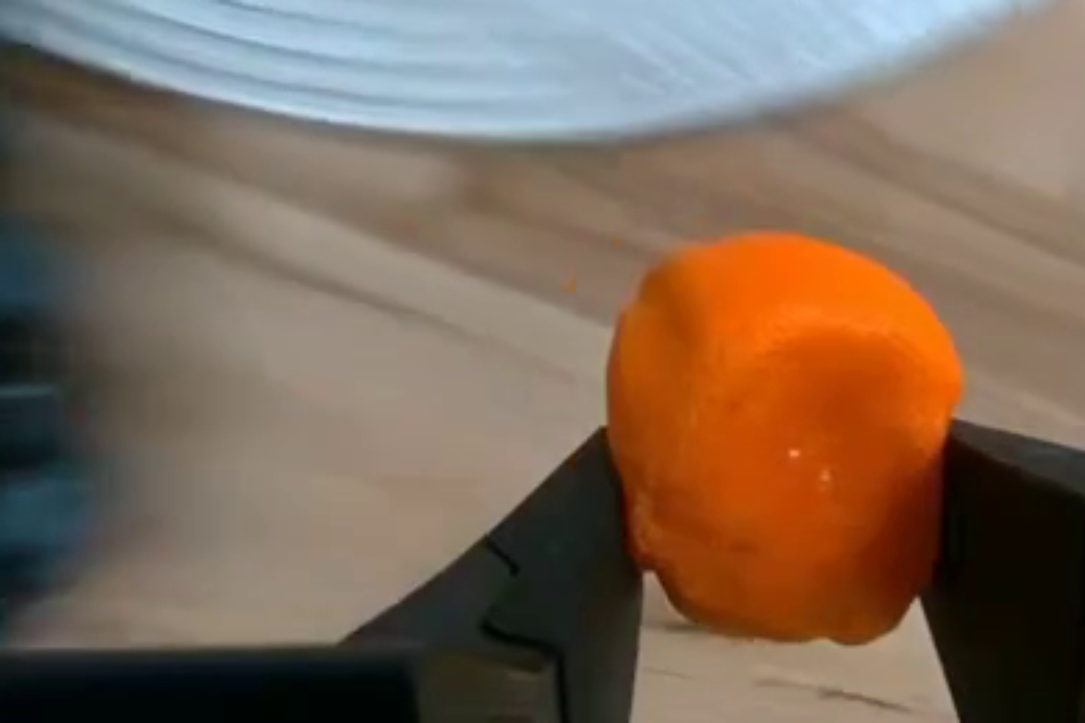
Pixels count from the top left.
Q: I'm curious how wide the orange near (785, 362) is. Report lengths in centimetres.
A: 3.4
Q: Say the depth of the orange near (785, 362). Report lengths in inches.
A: 3.3
